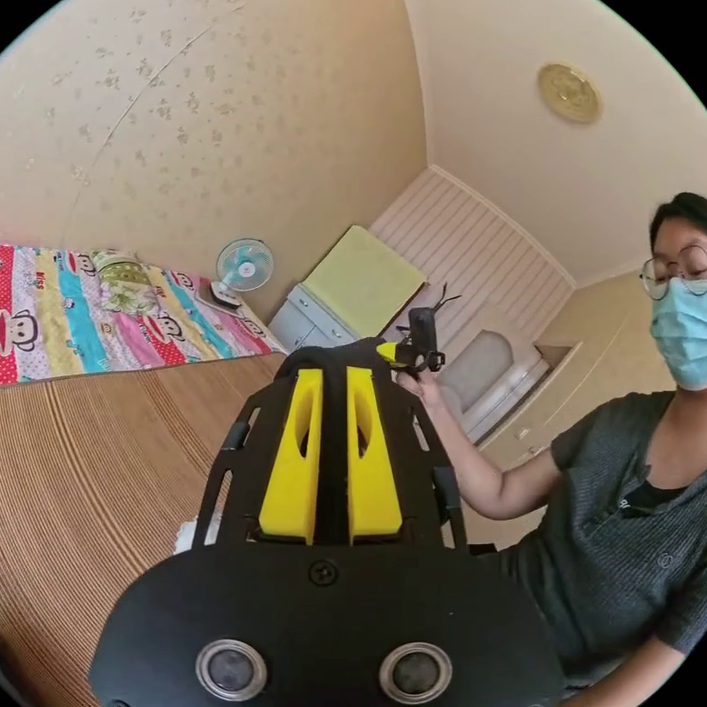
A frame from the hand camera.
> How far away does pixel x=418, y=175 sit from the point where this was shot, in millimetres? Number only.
2712
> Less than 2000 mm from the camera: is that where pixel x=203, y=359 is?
yes
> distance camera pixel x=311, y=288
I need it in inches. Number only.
104.1
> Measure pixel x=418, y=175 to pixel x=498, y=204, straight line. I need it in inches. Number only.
39.8
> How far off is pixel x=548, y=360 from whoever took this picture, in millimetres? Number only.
2339
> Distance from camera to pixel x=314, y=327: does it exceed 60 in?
yes
